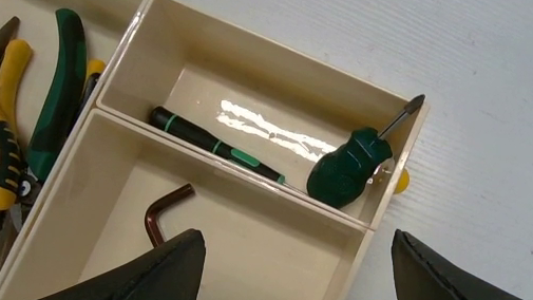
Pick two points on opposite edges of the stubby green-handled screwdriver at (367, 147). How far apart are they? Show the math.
Physical size ≈ 2.4 cm
Edge pixels: (352, 132), (382, 162)
Size in the image = √((382 - 352)² + (162 - 132)²) = 42 px
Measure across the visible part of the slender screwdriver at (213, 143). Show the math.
Physical size ≈ 10.0 cm
Edge pixels: (150, 113), (285, 177)
Size in the image = √((285 - 150)² + (177 - 113)²) = 149 px
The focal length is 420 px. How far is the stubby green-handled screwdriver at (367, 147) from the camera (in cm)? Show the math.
Distance from the camera = focal length · physical size / size in the image = 420 · 2.4 / 42 = 24.0 cm
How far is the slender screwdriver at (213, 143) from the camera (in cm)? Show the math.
Distance from the camera = focal length · physical size / size in the image = 420 · 10.0 / 149 = 28.2 cm
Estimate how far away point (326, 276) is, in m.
0.281
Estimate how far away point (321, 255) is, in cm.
28.2
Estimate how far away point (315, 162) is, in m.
0.289
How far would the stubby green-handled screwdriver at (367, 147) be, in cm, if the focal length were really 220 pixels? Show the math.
Distance from the camera = focal length · physical size / size in the image = 220 · 2.4 / 42 = 12.6 cm
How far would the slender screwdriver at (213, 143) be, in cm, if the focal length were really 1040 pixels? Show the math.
Distance from the camera = focal length · physical size / size in the image = 1040 · 10.0 / 149 = 69.8 cm
